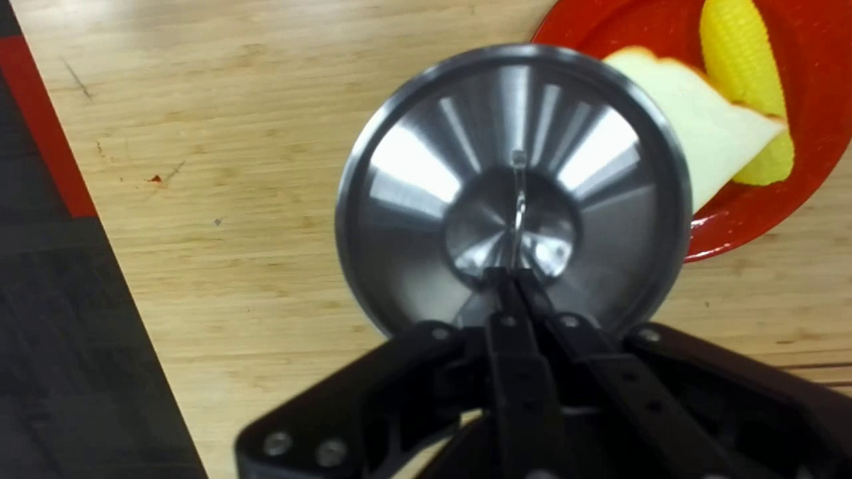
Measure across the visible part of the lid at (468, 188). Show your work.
Physical size ≈ 12.8 cm
Edge pixels: (339, 189), (688, 187)
Apparent size = sqrt((688 - 339)^2 + (189 - 187)^2) = 349 px
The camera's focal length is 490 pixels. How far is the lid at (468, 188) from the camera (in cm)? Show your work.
Depth = focal length * physical size / apparent size = 490 * 12.8 / 349 = 18.0 cm
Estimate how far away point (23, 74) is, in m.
1.247
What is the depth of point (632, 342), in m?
0.120
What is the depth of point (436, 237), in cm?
18.8
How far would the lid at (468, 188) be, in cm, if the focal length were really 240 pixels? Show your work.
Depth = focal length * physical size / apparent size = 240 * 12.8 / 349 = 8.8 cm
